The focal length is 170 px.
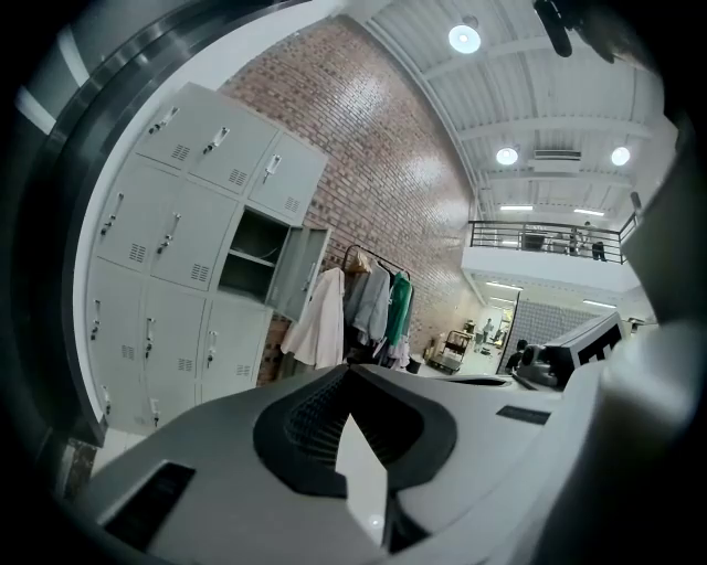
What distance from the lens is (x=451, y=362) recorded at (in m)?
3.396

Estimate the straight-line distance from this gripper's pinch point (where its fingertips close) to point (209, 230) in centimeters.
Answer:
78.3

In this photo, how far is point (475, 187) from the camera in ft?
15.169

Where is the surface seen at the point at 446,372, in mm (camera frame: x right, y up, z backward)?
(2106, -2067, -3076)

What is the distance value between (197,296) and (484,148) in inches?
264.33

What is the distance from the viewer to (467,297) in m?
5.544

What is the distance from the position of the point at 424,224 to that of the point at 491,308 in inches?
216.12

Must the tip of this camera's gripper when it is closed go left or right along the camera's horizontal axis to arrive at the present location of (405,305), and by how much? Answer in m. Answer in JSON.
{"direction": "right", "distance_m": 0.525}

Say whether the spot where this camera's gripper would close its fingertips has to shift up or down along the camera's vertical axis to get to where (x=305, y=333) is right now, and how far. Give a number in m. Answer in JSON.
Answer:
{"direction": "down", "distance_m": 0.334}

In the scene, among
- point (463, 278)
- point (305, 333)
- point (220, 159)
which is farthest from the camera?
point (463, 278)

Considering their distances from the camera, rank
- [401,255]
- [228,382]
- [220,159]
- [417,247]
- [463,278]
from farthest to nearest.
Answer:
[463,278] → [417,247] → [401,255] → [228,382] → [220,159]

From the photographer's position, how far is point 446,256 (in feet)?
11.015

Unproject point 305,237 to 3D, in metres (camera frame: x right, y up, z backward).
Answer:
(-0.206, 0.186, -0.731)

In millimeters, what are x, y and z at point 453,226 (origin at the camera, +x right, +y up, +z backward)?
(2418, 1223, -3473)

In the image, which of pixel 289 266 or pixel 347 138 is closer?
pixel 289 266

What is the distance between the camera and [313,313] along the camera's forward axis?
114.0 centimetres

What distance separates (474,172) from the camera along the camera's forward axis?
4.233 m

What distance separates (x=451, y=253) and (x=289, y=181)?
12.724ft

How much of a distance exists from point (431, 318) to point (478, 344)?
341.9cm

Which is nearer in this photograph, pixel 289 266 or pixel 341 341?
pixel 289 266

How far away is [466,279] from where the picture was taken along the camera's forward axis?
5.012m

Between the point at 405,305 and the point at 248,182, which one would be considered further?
the point at 405,305

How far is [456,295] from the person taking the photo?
4.410 m

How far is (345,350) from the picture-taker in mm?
1349

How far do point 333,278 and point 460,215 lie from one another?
426.5 centimetres

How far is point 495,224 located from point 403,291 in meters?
5.138

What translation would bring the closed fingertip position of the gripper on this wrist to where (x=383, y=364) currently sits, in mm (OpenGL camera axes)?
(372, -940, -1660)
